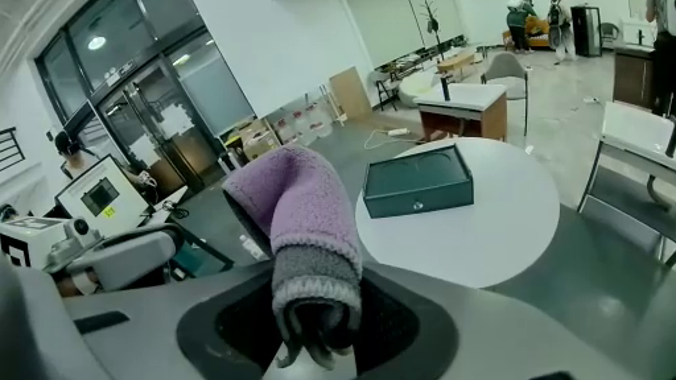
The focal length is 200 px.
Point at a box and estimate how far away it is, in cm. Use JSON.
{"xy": [420, 180], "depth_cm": 40.0}
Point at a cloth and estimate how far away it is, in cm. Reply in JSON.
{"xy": [292, 203], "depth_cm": 9.0}
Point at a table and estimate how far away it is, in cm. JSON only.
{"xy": [494, 232], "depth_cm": 28.4}
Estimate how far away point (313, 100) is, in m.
2.928
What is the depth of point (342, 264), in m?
0.070
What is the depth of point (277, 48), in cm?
280.5
